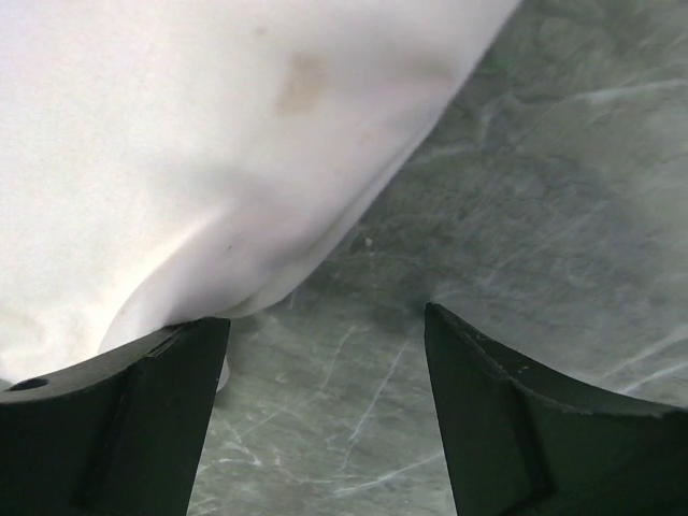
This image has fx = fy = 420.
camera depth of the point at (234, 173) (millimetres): 128
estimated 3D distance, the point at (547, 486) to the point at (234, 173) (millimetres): 109
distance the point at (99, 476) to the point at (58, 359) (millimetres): 134
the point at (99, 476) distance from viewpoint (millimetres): 73
